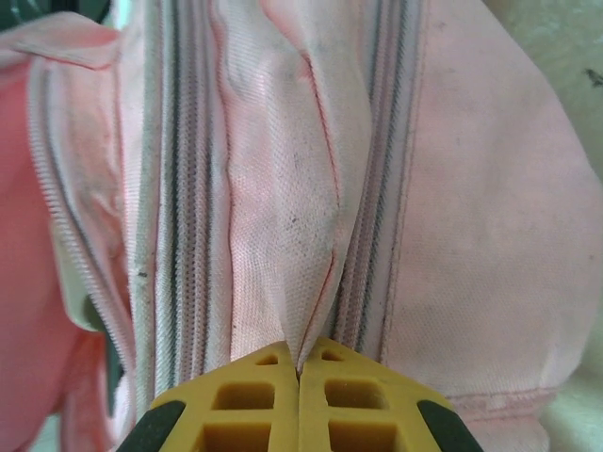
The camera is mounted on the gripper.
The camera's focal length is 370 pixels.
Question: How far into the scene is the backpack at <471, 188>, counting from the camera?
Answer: approx. 12.0 centimeters

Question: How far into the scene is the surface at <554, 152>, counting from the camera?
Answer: approx. 12.7 centimeters

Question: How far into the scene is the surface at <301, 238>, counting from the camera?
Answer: approx. 8.7 centimeters

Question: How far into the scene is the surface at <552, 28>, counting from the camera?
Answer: approx. 16.9 centimeters

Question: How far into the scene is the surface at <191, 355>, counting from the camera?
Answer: approx. 11.1 centimeters

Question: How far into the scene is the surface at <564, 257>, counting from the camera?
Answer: approx. 12.5 centimeters

